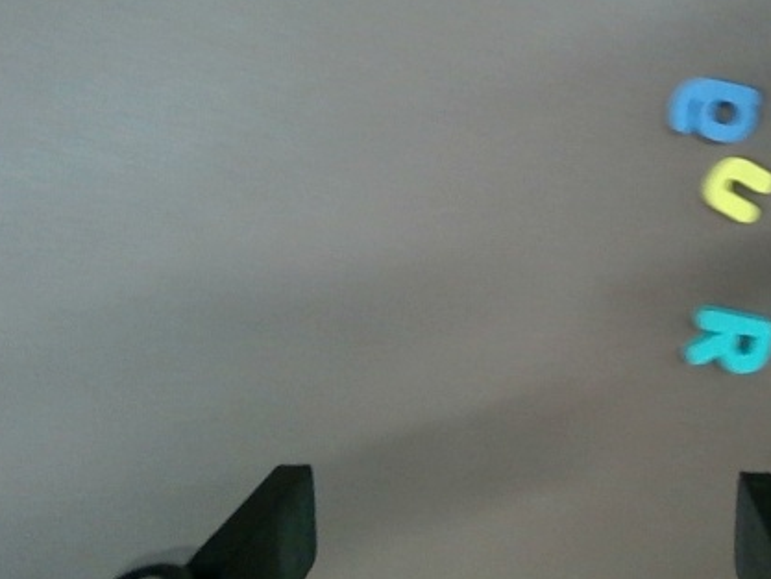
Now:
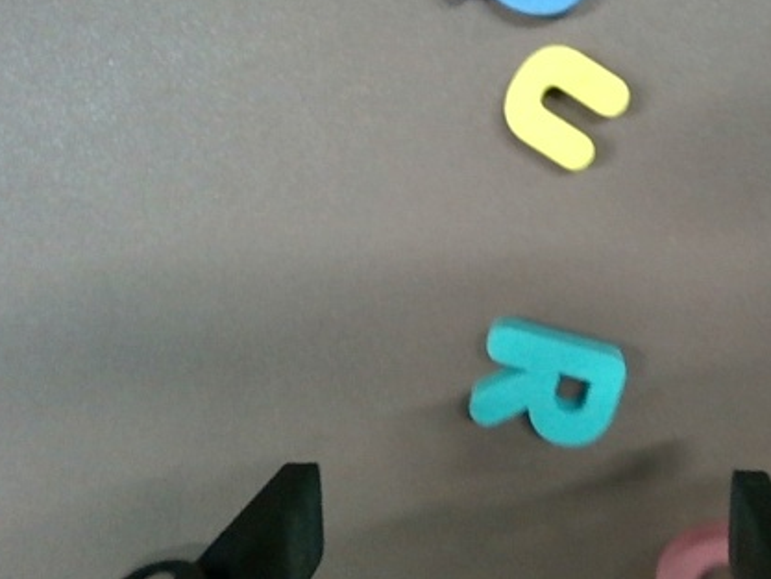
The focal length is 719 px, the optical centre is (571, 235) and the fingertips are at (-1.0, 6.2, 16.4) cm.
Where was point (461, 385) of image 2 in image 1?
[677, 342]
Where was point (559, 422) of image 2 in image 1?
[737, 360]
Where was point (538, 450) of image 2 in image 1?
[725, 375]
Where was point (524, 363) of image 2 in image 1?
[717, 329]
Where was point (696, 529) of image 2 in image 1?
out of view
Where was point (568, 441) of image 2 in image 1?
[742, 370]
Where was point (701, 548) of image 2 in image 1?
out of view
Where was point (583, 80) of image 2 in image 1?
[751, 175]
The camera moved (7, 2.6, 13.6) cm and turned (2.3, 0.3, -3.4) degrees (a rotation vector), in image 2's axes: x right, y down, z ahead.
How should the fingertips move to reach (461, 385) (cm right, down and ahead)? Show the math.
Match in image 1: (677, 342)
Lens distortion: small
With the camera's turn undone = (677, 342) rotated by (-2.3, -0.3, 3.4) degrees = (666, 378)
Shift in x = 666 - 461 = 205 px
Pixels from centre = 666 - 571 = 95 px
Depth = (focal length * move right - pixels from centre * move ahead) / shift = (719 * 7 - 95 * 13.6) / 205 = (5033 - 1292) / 205 = 3741 / 205 = 18.2 cm
Right of the camera = (x - centre x) * depth / focal length = (461 - 571) * 18.2 / 719 = -2.8 cm
Down from the camera = (y - centre y) * depth / focal length = (385 - 235) * 18.2 / 719 = 3.8 cm
From the fingertips = (right, down, depth) - fingertips = (-2.8, 3.8, 18.2) - (-1.0, 6.2, 16.4) = (-1.8, -2.4, 1.8) cm
If I closed now, would that point be between the fingertips? no
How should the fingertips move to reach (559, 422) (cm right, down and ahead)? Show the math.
Match in image 1: (737, 360)
Lens distortion: small
With the camera's turn undone = (737, 360) rotated by (-2.3, -0.3, 3.4) degrees = (726, 399)
Shift in x = 726 - 559 = 167 px
Pixels from centre = 726 - 571 = 155 px
Depth = (focal length * move right - pixels from centre * move ahead) / shift = (719 * 7 - 155 * 13.6) / 167 = (5033 - 2108) / 167 = 2925 / 167 = 17.5 cm
Right of the camera = (x - centre x) * depth / focal length = (559 - 571) * 17.5 / 719 = -0.3 cm
Down from the camera = (y - centre y) * depth / focal length = (422 - 235) * 17.5 / 719 = 4.6 cm
From the fingertips = (right, down, depth) - fingertips = (-0.3, 4.6, 17.5) - (-1.0, 6.2, 16.4) = (0.7, -1.6, 1.1) cm
If I closed now, would that point be between the fingertips? maybe
